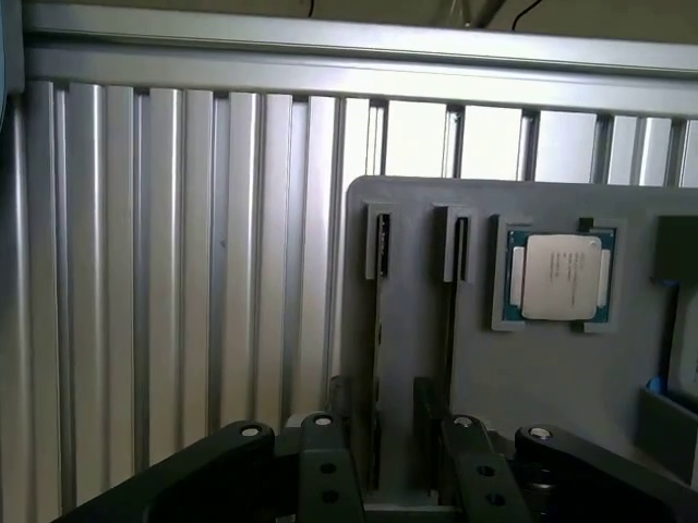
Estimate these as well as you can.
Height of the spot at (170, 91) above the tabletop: 0.0cm
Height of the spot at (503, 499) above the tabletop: 15.5cm
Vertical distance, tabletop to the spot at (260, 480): 13.2cm
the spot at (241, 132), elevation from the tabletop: 0.0cm
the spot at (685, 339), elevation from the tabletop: 2.2cm
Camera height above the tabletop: 22.5cm
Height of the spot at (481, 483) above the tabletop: 15.1cm
